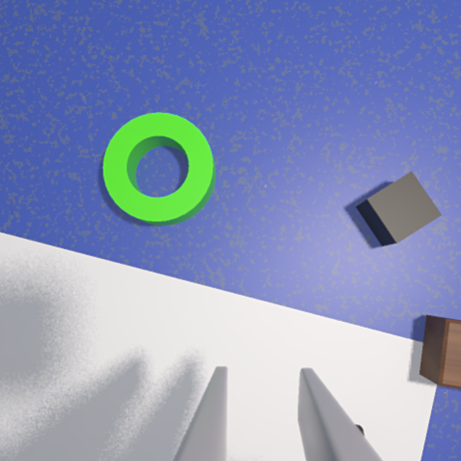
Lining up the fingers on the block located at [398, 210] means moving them 2.8 inches to the right and 1.3 inches up.
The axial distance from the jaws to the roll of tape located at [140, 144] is 5.0 inches.
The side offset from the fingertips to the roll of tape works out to 2.2 inches to the left.
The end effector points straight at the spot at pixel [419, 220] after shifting 3.2 inches to the right and 1.1 inches up.
